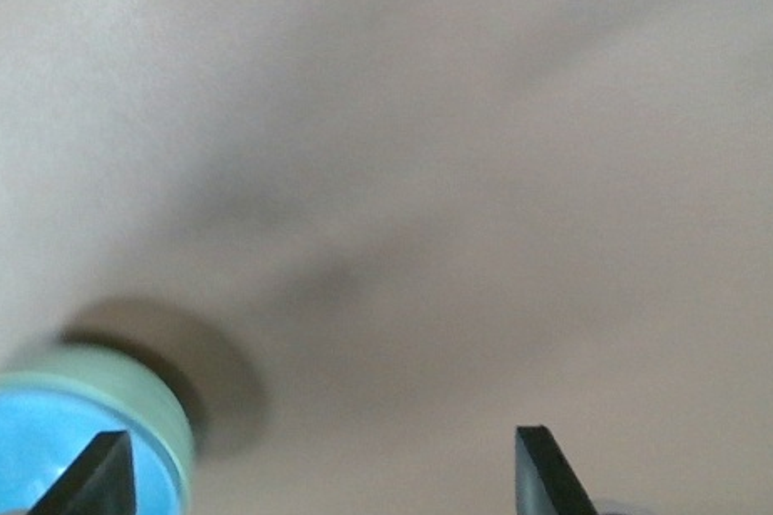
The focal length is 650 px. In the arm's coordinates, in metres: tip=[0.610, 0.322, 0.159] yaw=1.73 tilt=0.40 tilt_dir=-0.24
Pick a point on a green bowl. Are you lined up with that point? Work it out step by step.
Green bowl: pixel (174, 423)
Going straight down, the gripper lands at: (398, 168)
Error right in the picture: about -0.110 m
Error up in the picture: about -0.129 m
Picture right, in the arm's axes = (cos(yaw), sin(yaw)) = (cos(1.73), sin(1.73)) = (-0.159, 0.987)
Picture up, in the arm's axes = (-sin(yaw), cos(yaw)) = (-0.987, -0.159)
Move = error right * picture right + error up * picture up = -0.110 * (-0.159, 0.987) + (-0.129) * (-0.987, -0.159) = (0.145, -0.088) m
New position = tip + move = (0.610, 0.322) + (0.145, -0.088) = (0.755, 0.234) m
Distance to move = sqrt(0.145^2 + (-0.088)^2) = 0.170 m
Lined up (within 0.02 m)? 0.170 >= 0.02, so no
